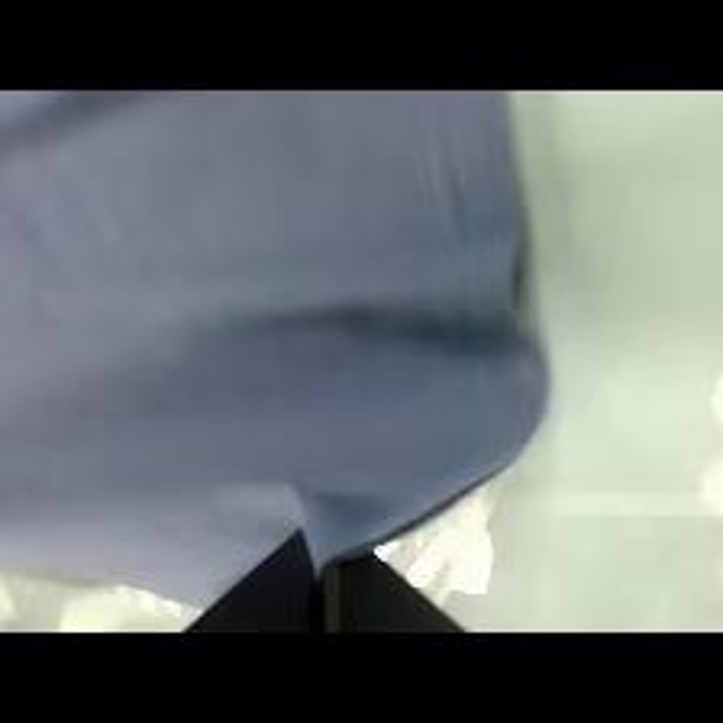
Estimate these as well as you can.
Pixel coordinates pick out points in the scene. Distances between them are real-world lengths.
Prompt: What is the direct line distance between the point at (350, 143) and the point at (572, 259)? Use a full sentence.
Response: Measured in 3D, the distance from the point at (350, 143) to the point at (572, 259) is 6.4 cm.

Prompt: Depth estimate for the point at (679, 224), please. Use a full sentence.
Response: In camera coordinates, the point at (679, 224) has a depth of 15.9 cm.

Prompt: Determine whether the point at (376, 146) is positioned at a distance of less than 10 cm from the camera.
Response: No

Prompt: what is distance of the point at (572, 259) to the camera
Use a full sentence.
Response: The distance between the lens and the point at (572, 259) is 17.5 cm.

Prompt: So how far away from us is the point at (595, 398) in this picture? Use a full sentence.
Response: From where the picture was taken, the point at (595, 398) is about 18.7 cm away.

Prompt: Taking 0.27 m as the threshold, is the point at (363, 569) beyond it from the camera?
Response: No

